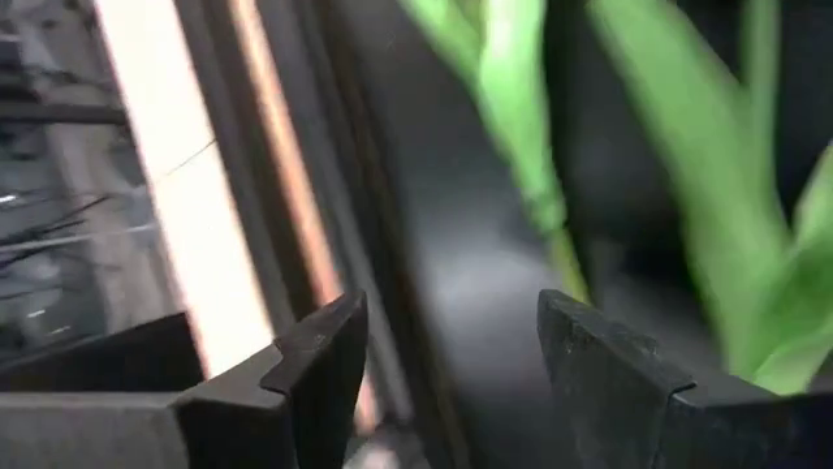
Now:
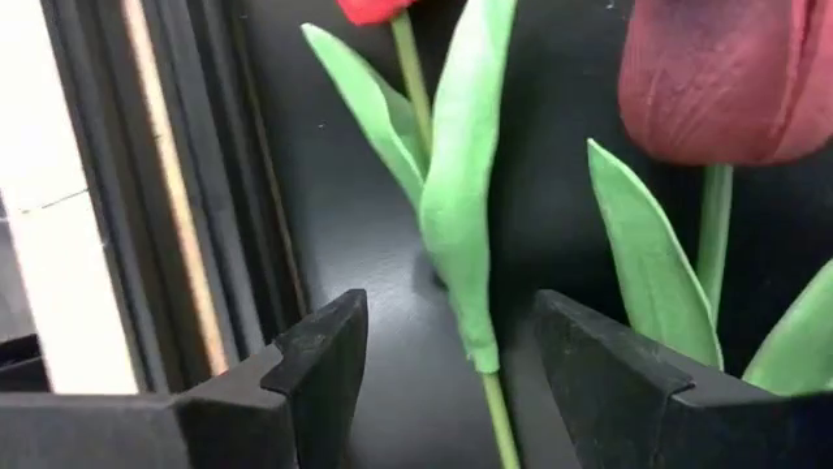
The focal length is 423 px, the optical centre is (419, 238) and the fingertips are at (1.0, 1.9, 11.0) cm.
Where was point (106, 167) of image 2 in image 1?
[224, 116]
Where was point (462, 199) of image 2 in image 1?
[520, 63]
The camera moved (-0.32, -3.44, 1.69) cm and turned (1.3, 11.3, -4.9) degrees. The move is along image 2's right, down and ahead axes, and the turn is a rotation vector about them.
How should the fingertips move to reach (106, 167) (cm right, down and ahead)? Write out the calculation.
Match in image 1: (224, 116)
Lens distortion: small
Corrected for the turn = (224, 116) rotated by (-1.3, -11.3, 4.9) degrees = (126, 91)
Disparity in y = 91 - 167 = -76 px
Pixels from centre = 91 - 238 = -147 px
Depth = (focal length · move down - pixels from centre · move ahead) / disparity = (423 · (-3.44) - (-147) · 1.69) / (-76) = (-1455.12 - (-248.43)) / (-76) = -1206.69 / (-76) = 15.9 cm
Right of the camera = (x - centre x) · depth / focal length = (106 - 419) · 15.9 / 423 = -11.8 cm
Down from the camera = (y - centre y) · depth / focal length = (167 - 238) · 15.9 / 423 = -2.7 cm
Offset = (right, down, depth) - fingertips = (-11.8, -2.7, 15.9) - (1.0, 1.9, 11.0) = (-12.8, -4.6, 4.9) cm
If I closed now, would that point be between the fingertips? no
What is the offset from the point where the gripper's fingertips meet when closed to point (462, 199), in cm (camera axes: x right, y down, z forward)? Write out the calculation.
Match in image 1: (520, 63)
Lens distortion: small
Corrected for the turn = (520, 63) rotated by (-1.3, -11.3, 4.9) degrees = (448, 85)
Disparity in y = 85 - 199 = -114 px
Pixels from centre = 85 - 238 = -153 px
Depth = (focal length · move down - pixels from centre · move ahead) / disparity = (423 · (-3.44) - (-153) · 1.69) / (-114) = (-1455.12 - (-258.57)) / (-114) = -1196.55 / (-114) = 10.5 cm
Right of the camera = (x - centre x) · depth / focal length = (462 - 419) · 10.5 / 423 = 1.1 cm
Down from the camera = (y - centre y) · depth / focal length = (199 - 238) · 10.5 / 423 = -1.0 cm
Offset = (right, down, depth) - fingertips = (1.1, -1.0, 10.5) - (1.0, 1.9, 11.0) = (0.1, -2.9, -0.5) cm
If I closed now, would that point be between the fingertips? no
